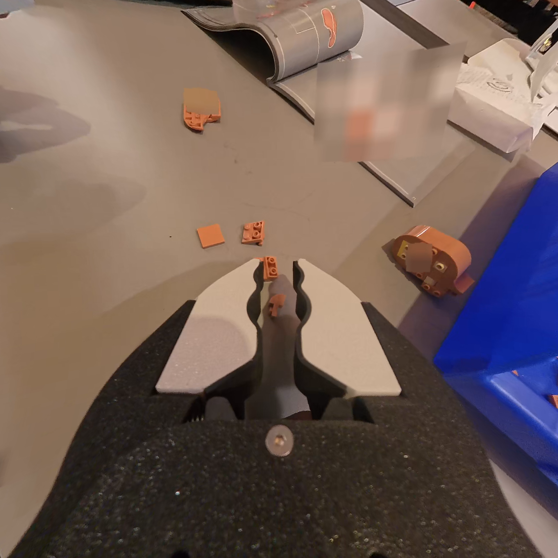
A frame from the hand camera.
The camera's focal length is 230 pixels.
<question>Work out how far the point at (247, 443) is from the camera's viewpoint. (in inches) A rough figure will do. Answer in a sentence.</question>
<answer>In camera coordinates, the point at (247, 443) has a depth of 2 in.</answer>
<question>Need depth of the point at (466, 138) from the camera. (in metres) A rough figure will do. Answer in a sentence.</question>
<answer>The z-distance from the camera to the point at (466, 138) is 0.26 m.</answer>
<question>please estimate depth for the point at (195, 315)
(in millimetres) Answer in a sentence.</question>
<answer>The range from the camera to the point at (195, 315) is 87 mm.</answer>
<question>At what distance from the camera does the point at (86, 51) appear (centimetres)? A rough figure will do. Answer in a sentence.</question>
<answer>Relative to the camera, the point at (86, 51) sits at a depth of 22 cm.</answer>
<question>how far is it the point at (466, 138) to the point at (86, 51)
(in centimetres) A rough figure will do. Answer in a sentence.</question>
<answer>As the crow flies, the point at (466, 138) to the point at (86, 51) is 40 cm.</answer>
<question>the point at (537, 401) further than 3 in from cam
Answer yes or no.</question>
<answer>Yes</answer>
